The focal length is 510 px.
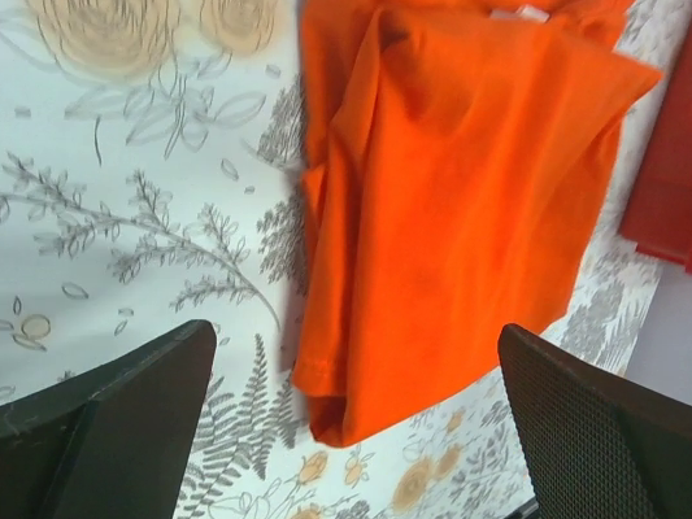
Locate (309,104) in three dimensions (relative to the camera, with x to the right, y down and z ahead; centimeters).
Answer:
(-1.3, -5.7, 18.8)

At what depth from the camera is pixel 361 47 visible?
17.2 centimetres

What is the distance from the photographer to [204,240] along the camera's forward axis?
17.8 cm

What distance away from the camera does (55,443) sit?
0.073 m

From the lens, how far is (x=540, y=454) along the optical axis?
0.112 metres

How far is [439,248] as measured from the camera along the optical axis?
0.700 feet

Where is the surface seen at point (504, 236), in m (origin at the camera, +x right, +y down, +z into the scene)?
(0.080, -0.011, 0.255)

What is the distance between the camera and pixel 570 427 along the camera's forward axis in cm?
9.7

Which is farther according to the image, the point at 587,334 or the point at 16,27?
the point at 587,334

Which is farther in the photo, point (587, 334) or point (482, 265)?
point (587, 334)

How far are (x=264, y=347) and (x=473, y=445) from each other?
255 mm

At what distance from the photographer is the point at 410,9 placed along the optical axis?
0.552ft

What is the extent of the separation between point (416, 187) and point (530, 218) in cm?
10.3

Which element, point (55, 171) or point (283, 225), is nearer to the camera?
point (55, 171)

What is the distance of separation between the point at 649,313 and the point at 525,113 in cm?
58.6

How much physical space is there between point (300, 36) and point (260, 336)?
11.5 centimetres

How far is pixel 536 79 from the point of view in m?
0.232

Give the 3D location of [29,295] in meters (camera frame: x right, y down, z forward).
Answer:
(-0.090, 0.010, 0.144)

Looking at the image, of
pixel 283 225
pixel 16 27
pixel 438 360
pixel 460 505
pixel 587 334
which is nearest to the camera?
pixel 16 27

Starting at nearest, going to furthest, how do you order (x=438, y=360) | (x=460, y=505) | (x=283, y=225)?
(x=283, y=225)
(x=438, y=360)
(x=460, y=505)

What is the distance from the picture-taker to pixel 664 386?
67.9 cm

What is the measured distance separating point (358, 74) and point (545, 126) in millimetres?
111

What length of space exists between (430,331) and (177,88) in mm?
140
